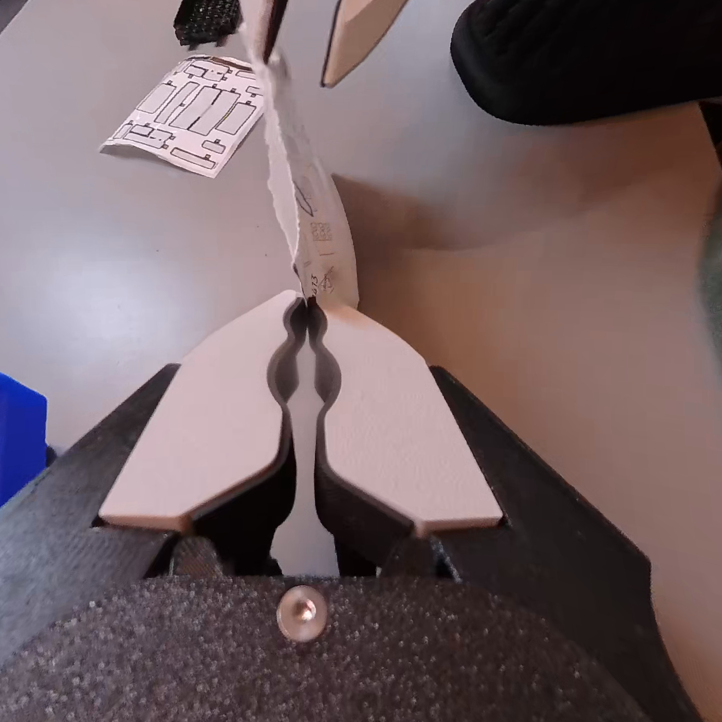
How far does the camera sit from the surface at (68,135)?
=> 0.274 m.
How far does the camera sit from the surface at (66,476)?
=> 0.064 m.
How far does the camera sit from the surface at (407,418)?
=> 0.084 m.
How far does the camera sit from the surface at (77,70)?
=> 0.308 m.
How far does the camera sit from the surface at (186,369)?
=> 0.088 m.
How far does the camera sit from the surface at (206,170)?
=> 0.249 m.
